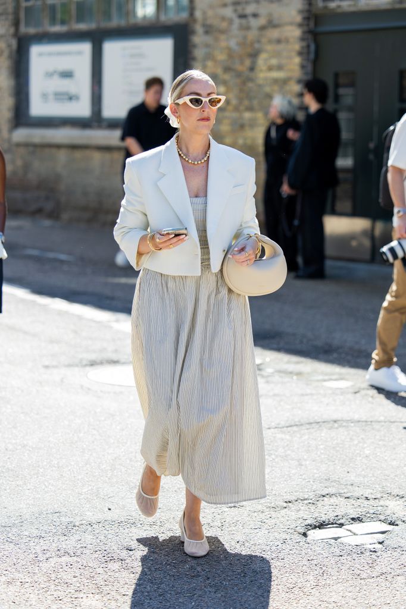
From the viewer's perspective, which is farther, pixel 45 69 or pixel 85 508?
pixel 45 69

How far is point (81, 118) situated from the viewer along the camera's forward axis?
17953mm

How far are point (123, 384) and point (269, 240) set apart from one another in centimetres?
275

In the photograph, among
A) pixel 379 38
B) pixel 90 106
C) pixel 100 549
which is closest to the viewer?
pixel 100 549

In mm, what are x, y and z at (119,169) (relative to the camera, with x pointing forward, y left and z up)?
(17328, 1342, 2178)

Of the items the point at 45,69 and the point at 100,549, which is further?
the point at 45,69

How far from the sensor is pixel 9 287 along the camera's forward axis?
440 inches

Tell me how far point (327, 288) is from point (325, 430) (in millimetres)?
5578

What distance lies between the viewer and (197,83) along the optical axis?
14.3 ft

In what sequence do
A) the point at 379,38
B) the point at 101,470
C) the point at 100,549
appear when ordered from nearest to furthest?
1. the point at 100,549
2. the point at 101,470
3. the point at 379,38

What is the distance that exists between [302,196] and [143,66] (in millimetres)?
5485

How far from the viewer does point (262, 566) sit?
13.9 feet

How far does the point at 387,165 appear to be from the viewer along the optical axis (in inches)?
272

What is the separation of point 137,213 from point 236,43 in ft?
36.1

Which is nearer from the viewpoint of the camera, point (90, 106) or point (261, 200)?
point (261, 200)

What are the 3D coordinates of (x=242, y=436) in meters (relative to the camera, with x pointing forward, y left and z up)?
(4.39, -0.16, -0.54)

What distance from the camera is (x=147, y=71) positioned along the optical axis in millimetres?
16547

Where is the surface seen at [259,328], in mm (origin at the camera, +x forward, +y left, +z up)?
(9148, -480, -206)

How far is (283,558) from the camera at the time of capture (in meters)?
4.30

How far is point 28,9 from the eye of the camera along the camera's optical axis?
19.3 m

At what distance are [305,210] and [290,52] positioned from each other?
3003mm

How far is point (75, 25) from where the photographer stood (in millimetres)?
18109

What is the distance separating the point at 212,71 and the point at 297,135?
11.8ft
